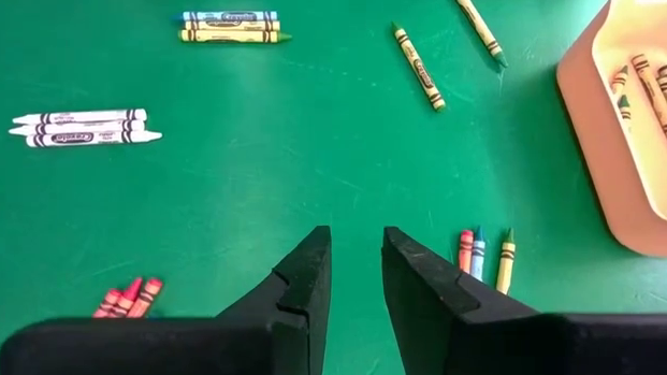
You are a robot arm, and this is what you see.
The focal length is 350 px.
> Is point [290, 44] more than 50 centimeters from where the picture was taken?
no
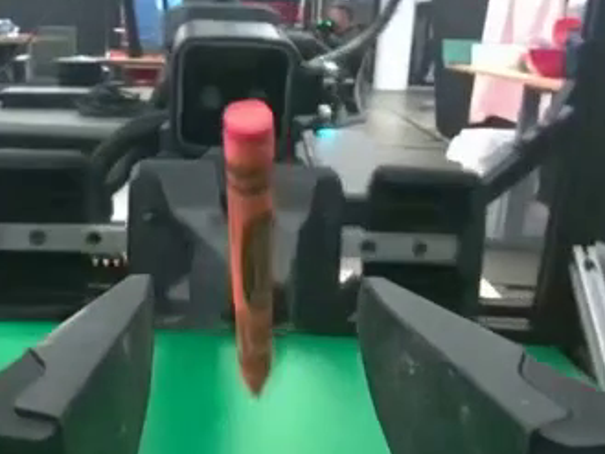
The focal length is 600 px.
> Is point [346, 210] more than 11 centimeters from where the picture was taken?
yes
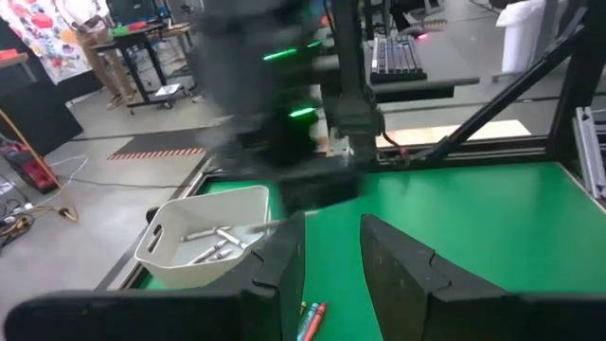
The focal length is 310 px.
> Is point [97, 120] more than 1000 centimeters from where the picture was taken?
no
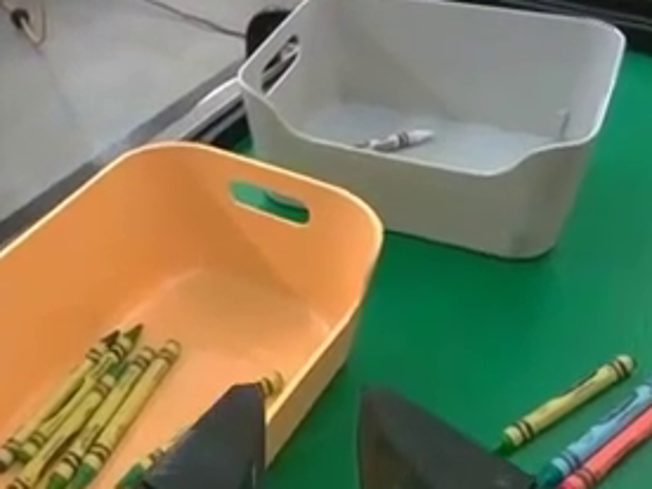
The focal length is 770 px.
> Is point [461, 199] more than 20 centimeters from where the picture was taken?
yes
